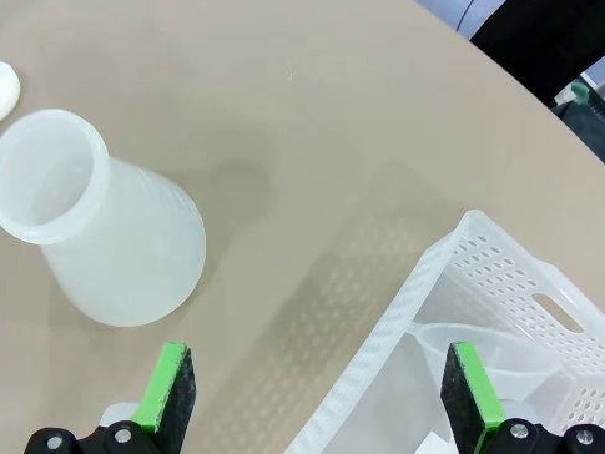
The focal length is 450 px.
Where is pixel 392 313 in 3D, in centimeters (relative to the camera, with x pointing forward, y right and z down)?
(28.8, 5.9, 5.7)

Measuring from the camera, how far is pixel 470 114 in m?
0.36

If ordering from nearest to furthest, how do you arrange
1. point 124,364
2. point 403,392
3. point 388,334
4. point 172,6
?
point 388,334 → point 124,364 → point 403,392 → point 172,6

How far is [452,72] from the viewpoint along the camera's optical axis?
1.212 ft

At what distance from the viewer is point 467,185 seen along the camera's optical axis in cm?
34.9

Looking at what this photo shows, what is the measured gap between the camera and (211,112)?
325 millimetres

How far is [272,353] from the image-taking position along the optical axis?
0.978 feet

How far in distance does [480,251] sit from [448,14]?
4.850 ft

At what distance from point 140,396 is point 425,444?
0.21m

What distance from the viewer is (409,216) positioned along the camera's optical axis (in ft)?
1.10

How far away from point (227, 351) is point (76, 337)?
10.7cm

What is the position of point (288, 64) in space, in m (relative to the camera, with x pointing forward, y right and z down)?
(0.343, -0.011, -0.130)

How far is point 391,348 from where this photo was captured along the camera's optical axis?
9.41 inches

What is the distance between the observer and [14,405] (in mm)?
259

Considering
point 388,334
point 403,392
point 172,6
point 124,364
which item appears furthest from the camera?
point 172,6

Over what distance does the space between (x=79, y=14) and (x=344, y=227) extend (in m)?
0.29

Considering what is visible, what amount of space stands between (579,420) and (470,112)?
27.8cm

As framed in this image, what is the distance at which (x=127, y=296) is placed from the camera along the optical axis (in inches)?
9.28

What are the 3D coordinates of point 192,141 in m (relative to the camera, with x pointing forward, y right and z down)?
(0.318, -0.080, -0.062)

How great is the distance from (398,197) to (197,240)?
0.15 m

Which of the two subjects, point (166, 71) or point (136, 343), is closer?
point (136, 343)

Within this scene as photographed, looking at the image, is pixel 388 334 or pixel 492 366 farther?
pixel 492 366

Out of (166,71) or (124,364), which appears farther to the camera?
(166,71)
